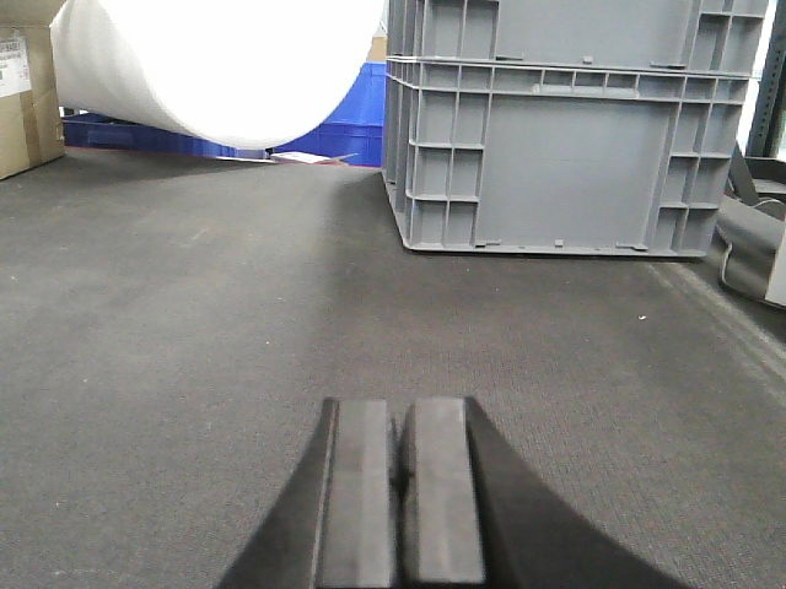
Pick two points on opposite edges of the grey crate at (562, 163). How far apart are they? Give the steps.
True size ≈ 22.0 cm
Edges: (558, 253), (568, 71)
Apparent size = sqrt((568 - 558)^2 + (253 - 71)^2) = 182 px
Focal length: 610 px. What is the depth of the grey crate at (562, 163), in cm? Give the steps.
Depth = focal length * true size / apparent size = 610 * 22.0 / 182 = 73.7 cm
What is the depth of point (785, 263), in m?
0.63
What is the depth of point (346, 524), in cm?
7.7
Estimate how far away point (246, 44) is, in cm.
113.4
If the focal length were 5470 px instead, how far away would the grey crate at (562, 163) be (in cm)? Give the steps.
Depth = focal length * true size / apparent size = 5470 * 22.0 / 182 = 661.2 cm
